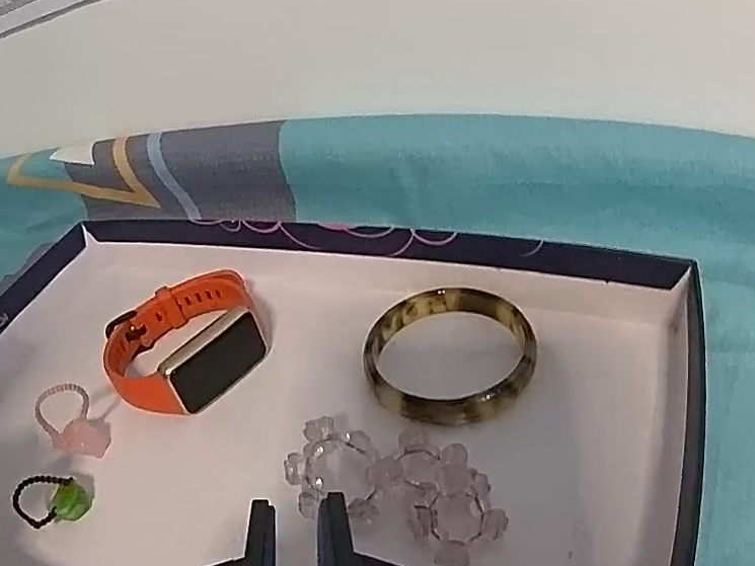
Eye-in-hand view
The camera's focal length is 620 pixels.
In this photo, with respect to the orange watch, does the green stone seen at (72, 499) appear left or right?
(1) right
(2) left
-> 2
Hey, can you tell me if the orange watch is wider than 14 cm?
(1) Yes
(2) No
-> 2
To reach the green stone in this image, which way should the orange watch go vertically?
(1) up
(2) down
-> 2
